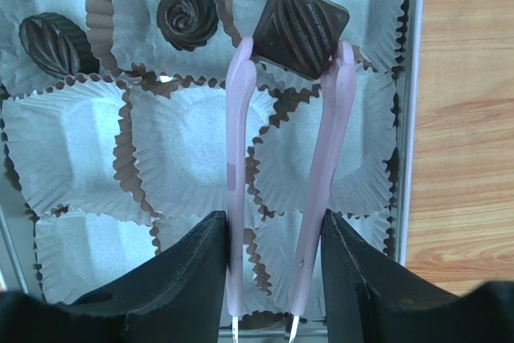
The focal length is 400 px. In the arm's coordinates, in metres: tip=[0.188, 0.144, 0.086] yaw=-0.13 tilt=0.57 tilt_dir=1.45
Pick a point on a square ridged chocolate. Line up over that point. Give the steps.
Square ridged chocolate: at (303, 21)
Going straight down, the gripper lands at: (272, 184)
Offset right in the image: about 0.011 m
Offset up in the image: about 0.069 m
Image right, in the arm's axes = (cos(yaw), sin(yaw)) = (cos(-0.13), sin(-0.13)) = (0.992, -0.130)
Image up, in the arm's axes = (-sin(yaw), cos(yaw)) = (0.130, 0.992)
Move = offset right * image right + offset up * image up = 0.011 * (0.992, -0.130) + 0.069 * (0.130, 0.992) = (0.020, 0.067) m
New position = tip + move = (0.188, 0.144) + (0.020, 0.067) = (0.208, 0.211) m
Distance to move = sqrt(0.020^2 + 0.067^2) = 0.070 m
Already lined up (within 0.02 m)? 0.070 >= 0.02, so no
